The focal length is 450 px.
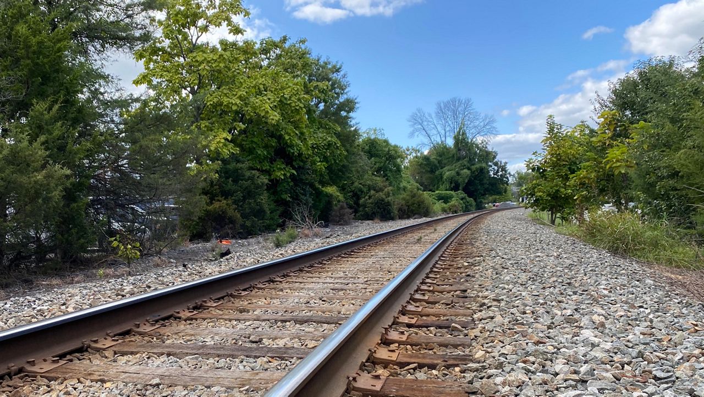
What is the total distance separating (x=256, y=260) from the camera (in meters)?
7.84

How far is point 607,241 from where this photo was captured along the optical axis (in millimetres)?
9047

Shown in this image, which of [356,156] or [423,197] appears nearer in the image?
[356,156]

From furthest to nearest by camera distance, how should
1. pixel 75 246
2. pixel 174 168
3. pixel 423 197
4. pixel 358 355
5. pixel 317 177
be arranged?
pixel 423 197, pixel 317 177, pixel 174 168, pixel 75 246, pixel 358 355

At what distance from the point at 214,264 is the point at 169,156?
2.27 meters

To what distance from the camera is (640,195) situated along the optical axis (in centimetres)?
1071

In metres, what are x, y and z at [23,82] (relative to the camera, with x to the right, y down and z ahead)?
(-4.69, -1.66, 6.37)

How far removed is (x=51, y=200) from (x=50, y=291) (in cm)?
114

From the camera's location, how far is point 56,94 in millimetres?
6672

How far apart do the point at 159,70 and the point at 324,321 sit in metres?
12.5

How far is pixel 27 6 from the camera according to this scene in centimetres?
646

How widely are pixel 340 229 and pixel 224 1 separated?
8.79 m

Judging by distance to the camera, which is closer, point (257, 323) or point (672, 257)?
point (257, 323)

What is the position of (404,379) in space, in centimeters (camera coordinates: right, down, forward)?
(29, 101, 249)

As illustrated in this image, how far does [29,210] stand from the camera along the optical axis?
5.56 meters

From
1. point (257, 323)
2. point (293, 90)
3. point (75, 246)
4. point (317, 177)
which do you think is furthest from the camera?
point (317, 177)

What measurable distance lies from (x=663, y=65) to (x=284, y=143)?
11.7m

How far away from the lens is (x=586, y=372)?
8.30 feet

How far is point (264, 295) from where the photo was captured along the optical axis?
479cm

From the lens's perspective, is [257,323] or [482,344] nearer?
[482,344]

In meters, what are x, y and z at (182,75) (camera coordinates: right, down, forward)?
(-5.33, -3.86, 14.02)

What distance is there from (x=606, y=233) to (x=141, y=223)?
30.4ft

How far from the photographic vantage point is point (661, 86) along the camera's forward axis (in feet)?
39.4
